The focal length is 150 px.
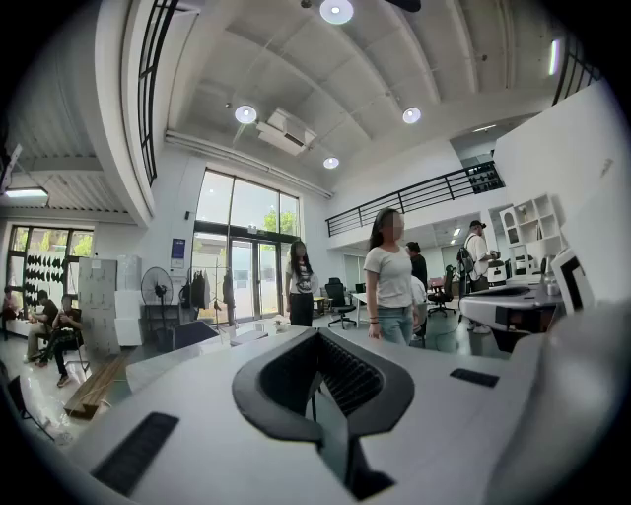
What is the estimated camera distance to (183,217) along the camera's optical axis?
9.570 feet

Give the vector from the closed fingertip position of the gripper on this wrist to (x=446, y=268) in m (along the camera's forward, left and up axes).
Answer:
(2.789, -3.136, -0.240)

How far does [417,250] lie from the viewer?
2.158 m

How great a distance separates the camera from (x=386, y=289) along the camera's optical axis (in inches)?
40.23

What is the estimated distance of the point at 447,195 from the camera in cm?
325.7

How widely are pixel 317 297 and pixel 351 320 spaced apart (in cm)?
191.6

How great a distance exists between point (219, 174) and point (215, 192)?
28.31 inches

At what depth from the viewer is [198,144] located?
291.4 cm

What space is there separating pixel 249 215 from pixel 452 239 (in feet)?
25.192

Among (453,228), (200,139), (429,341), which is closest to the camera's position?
(429,341)

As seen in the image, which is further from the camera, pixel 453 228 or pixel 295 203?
pixel 295 203

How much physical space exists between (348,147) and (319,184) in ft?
6.613

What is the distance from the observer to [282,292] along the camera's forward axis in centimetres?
475.5

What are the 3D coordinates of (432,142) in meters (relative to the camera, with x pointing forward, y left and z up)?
(3.340, -3.760, 3.665)

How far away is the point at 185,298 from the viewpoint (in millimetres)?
2682

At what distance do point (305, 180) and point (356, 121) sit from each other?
2.897 m

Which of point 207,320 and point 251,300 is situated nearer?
point 207,320

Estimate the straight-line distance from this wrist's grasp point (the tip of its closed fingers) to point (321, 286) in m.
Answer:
5.675

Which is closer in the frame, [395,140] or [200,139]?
[200,139]

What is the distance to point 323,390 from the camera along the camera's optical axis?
1.207m

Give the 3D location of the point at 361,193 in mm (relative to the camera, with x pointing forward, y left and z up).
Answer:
(5311, -1768, 2400)

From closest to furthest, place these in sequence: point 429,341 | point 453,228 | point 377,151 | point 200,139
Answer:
1. point 429,341
2. point 200,139
3. point 453,228
4. point 377,151

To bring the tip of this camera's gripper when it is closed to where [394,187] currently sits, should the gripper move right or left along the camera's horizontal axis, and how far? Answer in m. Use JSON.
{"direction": "right", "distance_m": 2.663}

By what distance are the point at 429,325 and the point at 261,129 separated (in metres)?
6.272

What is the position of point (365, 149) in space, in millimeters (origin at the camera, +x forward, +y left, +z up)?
(5078, -2020, 4316)

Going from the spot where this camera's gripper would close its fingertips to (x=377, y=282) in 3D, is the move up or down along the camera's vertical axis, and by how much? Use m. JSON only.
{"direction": "down", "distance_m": 0.140}

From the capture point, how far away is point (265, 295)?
14.409 ft
